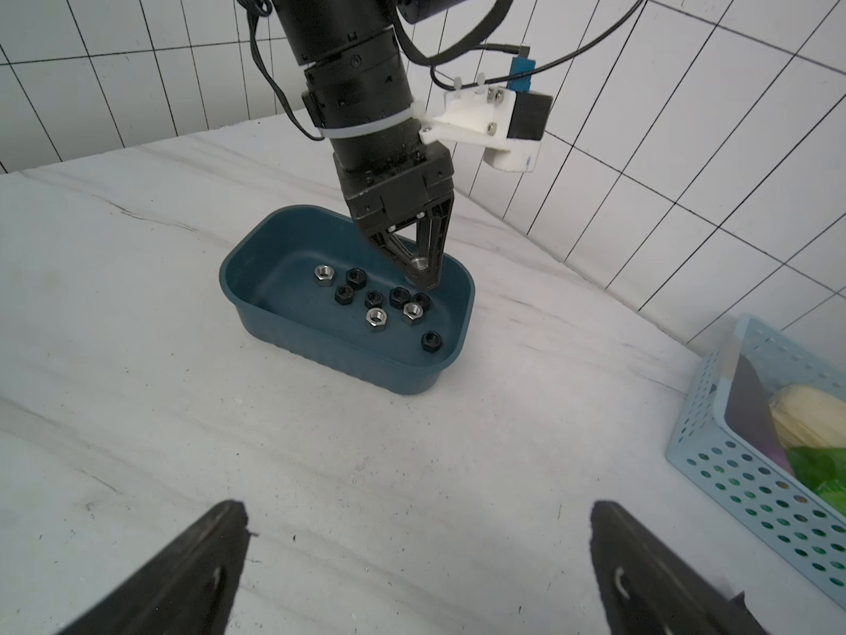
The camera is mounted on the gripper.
What's the distance from the claw tips to the silver nut at (x=324, y=272)? I need it in cm.
38.4
In which lateral direction, left or right, does the black nut at (x=398, y=294) sit relative to the gripper?
left
How far in the gripper's pointing direction does the black nut at (x=398, y=294) lie beyond the fingertips? I need it in cm.
35.1
